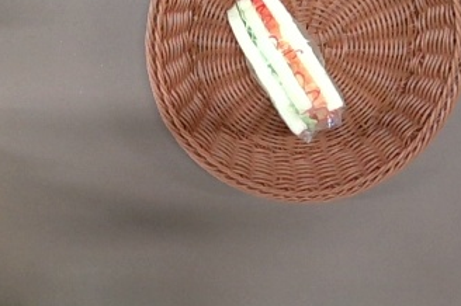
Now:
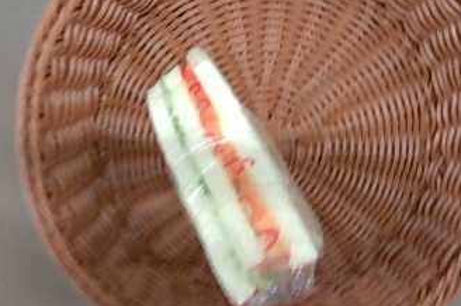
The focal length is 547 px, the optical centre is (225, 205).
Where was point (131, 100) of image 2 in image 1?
[214, 18]
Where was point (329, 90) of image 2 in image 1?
[346, 8]
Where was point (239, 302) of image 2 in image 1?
[296, 134]
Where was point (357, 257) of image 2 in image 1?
[365, 124]
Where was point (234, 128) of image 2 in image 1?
[288, 32]
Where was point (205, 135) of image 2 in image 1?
[270, 37]
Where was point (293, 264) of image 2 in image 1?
[329, 109]
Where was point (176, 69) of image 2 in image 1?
out of view
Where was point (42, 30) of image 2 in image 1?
out of view
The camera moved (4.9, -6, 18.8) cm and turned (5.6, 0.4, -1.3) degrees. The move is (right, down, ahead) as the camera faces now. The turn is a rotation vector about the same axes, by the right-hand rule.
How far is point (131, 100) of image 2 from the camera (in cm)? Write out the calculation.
Match in image 1: (214, 18)
Lens distortion: small
Without the rotation = (214, 18) rotated by (-5.6, -0.4, 1.3) degrees = (214, 76)
Shift in x = 214 − 131 = 83 px
Pixels from centre = 214 − 225 = -11 px
Depth = (focal length × move right − pixels from centre × move ahead) / shift = (547 × 4.9 − (-11) × 18.8) / 83 = (2680.3 − (-206.8)) / 83 = 2887.1 / 83 = 34.8 cm
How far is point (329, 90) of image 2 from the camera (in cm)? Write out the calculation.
Match in image 1: (346, 8)
Lens distortion: small
Without the rotation = (346, 8) rotated by (-5.6, -0.4, 1.3) degrees = (342, 69)
Shift in y = 69 − 90 = -21 px
Pixels from centre = 69 − 205 = -136 px
Depth = (focal length × move down − pixels from centre × move ahead) / shift = (547 × (-6) − (-136) × 18.8) / (-21) = (-3282 − (-2556.8)) / (-21) = -725.2 / (-21) = 34.5 cm
